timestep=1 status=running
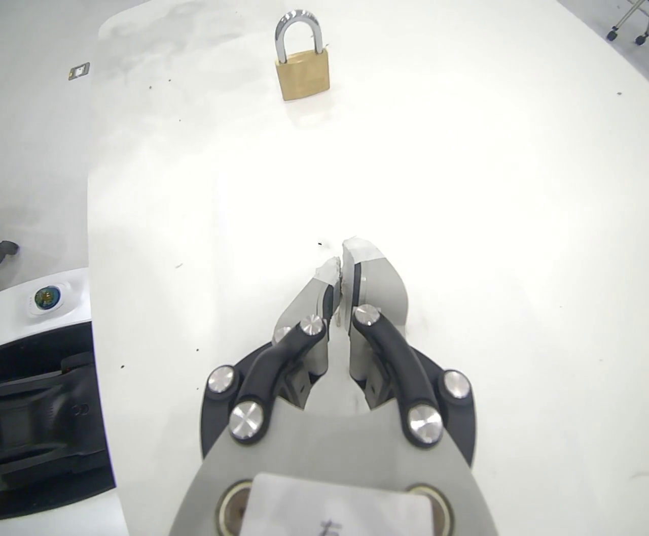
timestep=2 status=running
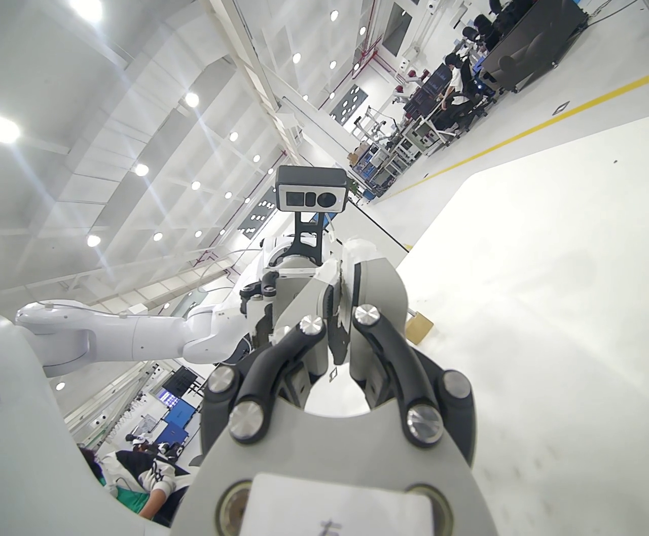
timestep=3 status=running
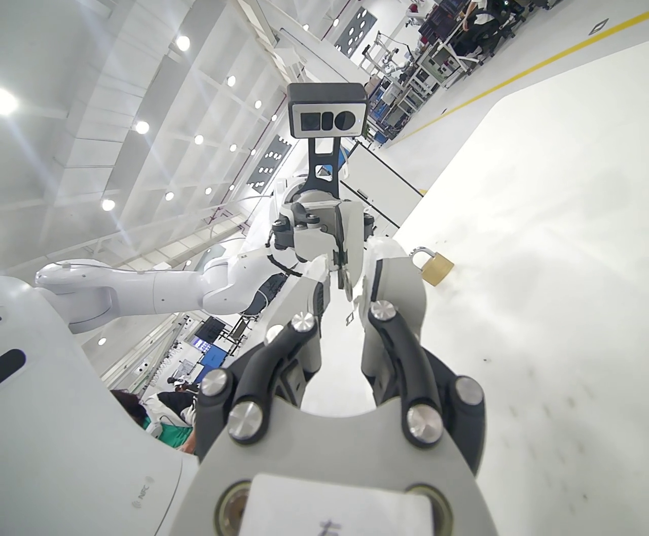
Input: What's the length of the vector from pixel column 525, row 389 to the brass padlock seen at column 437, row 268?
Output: 189 mm
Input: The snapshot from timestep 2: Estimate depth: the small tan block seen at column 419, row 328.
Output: 366 mm
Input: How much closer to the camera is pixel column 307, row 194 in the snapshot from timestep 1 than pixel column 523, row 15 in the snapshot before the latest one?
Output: 2167 mm
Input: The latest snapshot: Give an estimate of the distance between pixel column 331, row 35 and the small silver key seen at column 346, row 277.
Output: 7587 mm
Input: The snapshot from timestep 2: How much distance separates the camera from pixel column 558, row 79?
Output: 2177 mm
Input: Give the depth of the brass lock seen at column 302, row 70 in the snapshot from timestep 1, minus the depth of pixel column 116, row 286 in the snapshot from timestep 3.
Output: -250 mm
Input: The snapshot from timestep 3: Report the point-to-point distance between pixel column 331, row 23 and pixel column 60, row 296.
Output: 7727 mm
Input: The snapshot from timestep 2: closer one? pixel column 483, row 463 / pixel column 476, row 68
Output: pixel column 483, row 463
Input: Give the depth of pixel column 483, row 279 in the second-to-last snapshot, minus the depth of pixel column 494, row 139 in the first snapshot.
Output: 146 mm
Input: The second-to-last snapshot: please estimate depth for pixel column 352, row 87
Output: 6316 mm
